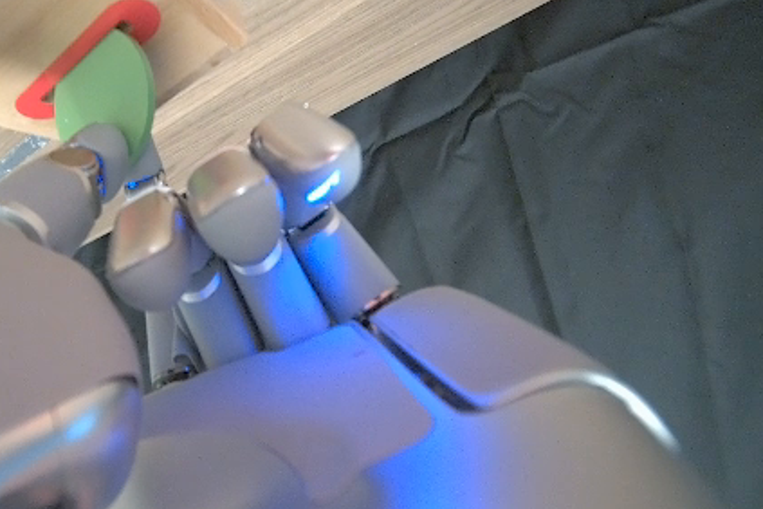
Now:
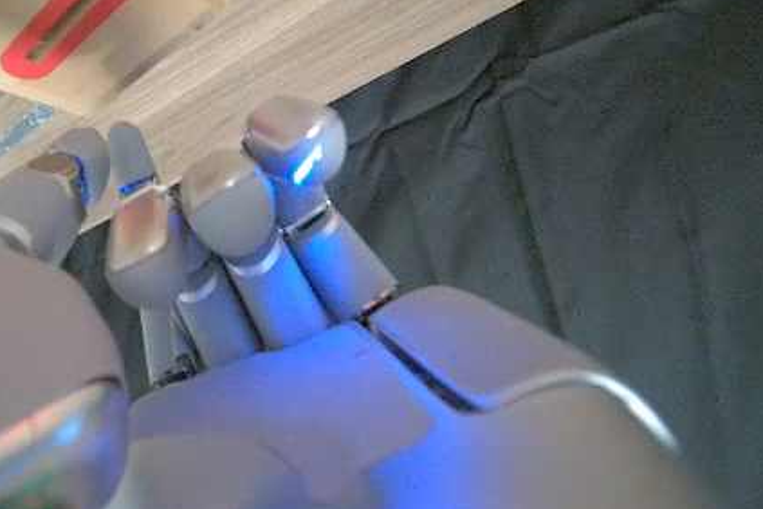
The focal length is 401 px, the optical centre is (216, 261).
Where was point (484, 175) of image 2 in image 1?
[482, 188]
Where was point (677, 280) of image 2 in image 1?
[674, 291]
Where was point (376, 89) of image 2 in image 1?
[374, 103]
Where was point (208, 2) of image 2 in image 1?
[225, 41]
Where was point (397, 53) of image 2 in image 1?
[396, 68]
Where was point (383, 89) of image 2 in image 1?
[381, 103]
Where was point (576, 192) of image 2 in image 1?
[573, 204]
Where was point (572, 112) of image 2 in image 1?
[568, 125]
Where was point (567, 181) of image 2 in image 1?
[564, 193]
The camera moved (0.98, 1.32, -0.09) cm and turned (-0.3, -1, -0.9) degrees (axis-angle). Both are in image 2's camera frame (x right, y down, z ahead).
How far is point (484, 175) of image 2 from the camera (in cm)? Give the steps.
In image 1: (482, 188)
Lens distortion: small, but non-square pixels can throw off triangulation
Depth ≈ 41.6 cm
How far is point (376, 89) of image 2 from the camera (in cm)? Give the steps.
In image 1: (374, 103)
Lens distortion: small, but non-square pixels can throw off triangulation
Depth ≈ 46.5 cm
